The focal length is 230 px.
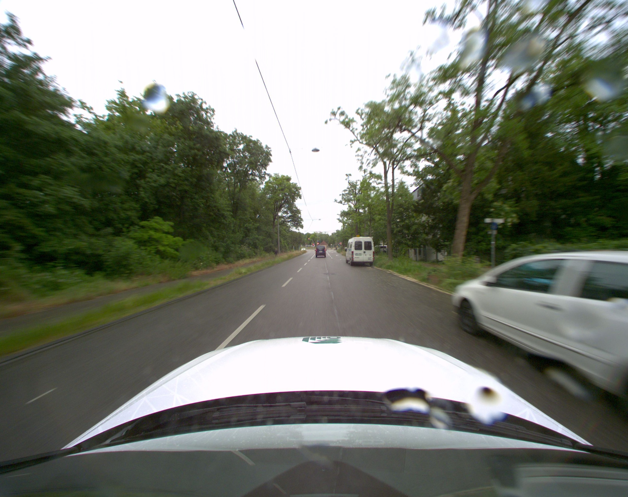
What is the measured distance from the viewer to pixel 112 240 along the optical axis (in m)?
15.5

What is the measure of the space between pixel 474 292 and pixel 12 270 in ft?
46.8

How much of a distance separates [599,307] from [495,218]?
15032mm

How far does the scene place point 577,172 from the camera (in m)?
13.8

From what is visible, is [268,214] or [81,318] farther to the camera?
[268,214]

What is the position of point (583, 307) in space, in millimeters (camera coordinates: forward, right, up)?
(2400, 2710, -609)

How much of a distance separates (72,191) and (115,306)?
1308cm

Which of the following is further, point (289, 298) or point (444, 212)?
point (444, 212)

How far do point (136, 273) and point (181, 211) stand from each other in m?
10.3

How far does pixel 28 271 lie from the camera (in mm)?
8814

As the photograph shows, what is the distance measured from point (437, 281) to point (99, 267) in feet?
74.4

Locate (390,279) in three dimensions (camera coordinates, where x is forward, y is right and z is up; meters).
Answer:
(11.31, 3.48, -1.55)

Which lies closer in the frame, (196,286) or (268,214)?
(196,286)

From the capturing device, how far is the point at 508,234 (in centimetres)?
1558

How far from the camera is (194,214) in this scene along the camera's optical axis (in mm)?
21414

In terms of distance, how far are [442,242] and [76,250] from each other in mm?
22119

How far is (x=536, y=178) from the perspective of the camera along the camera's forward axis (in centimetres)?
1469

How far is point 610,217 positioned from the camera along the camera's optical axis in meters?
16.1

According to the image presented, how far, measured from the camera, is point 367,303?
6.34 meters

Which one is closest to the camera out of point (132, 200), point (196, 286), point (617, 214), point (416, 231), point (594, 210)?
point (196, 286)

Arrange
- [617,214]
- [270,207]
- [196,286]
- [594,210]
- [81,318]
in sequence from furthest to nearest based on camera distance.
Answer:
[270,207] > [594,210] > [617,214] > [196,286] > [81,318]

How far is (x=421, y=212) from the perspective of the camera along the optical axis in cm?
1904

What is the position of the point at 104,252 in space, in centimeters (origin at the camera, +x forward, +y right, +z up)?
(1274, -1161, -31)
